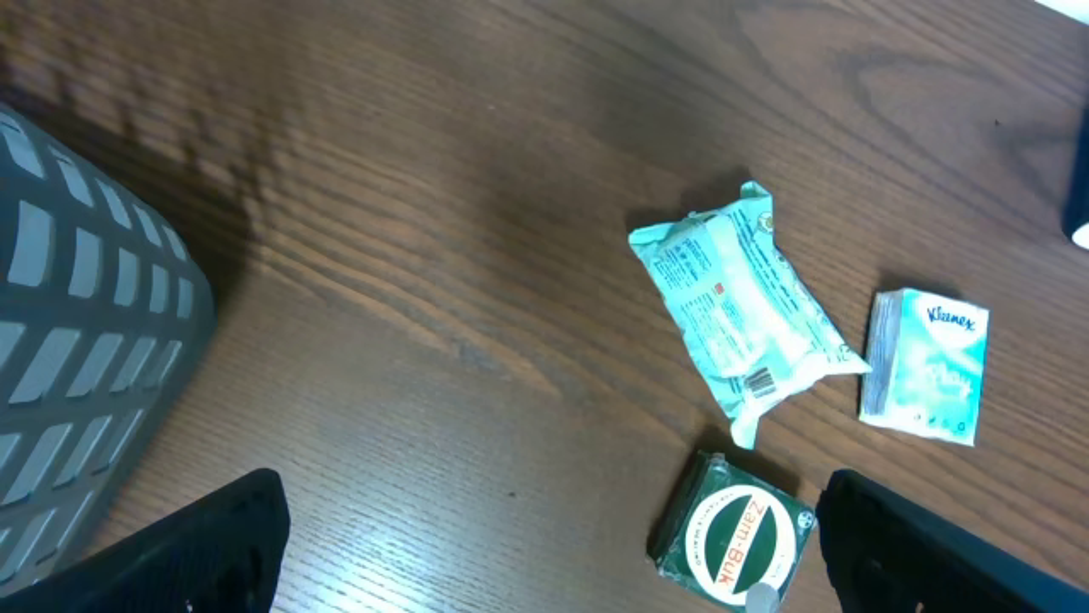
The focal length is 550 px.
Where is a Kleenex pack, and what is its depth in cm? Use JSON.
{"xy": [928, 329], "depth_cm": 28.7}
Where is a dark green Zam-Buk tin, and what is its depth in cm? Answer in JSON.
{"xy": [735, 528], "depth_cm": 26.8}
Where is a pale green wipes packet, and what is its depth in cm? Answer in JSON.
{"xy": [766, 346], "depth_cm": 27.2}
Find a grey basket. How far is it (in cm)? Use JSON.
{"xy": [108, 312], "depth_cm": 17.9}
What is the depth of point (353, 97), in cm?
30.6
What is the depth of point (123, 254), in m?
0.185
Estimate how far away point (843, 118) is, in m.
0.333
